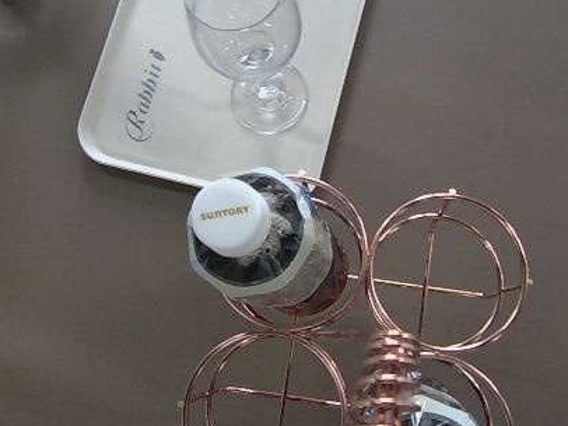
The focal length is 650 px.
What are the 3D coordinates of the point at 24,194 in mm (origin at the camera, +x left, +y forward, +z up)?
(233, 600, 17)

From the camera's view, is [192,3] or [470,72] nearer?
[192,3]

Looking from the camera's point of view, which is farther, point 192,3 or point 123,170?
point 123,170

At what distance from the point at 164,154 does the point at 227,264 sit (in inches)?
11.58

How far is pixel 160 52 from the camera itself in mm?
609

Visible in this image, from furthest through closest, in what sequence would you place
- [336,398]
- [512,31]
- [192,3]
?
[512,31] > [336,398] > [192,3]

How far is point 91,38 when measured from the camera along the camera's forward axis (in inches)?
24.39

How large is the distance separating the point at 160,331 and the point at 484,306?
0.276 m

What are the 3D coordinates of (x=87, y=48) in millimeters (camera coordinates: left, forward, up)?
(184, 618, 155)

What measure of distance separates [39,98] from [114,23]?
0.322 ft

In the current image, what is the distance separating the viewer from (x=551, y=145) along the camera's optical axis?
0.557 meters

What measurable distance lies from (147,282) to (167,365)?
0.072 meters

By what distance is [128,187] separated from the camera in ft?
1.940

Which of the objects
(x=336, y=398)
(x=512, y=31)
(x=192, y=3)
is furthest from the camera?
(x=512, y=31)

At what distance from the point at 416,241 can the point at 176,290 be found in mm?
211

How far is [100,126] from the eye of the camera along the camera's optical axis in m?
0.601

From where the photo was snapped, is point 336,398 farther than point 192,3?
Yes

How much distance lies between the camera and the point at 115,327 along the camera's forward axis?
571 millimetres

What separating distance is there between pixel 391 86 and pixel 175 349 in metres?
0.298

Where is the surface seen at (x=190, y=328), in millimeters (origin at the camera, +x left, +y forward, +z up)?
(79, 564, -98)

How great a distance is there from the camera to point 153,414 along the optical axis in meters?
0.556

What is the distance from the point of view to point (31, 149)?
0.607m

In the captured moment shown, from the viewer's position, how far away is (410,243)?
557 millimetres
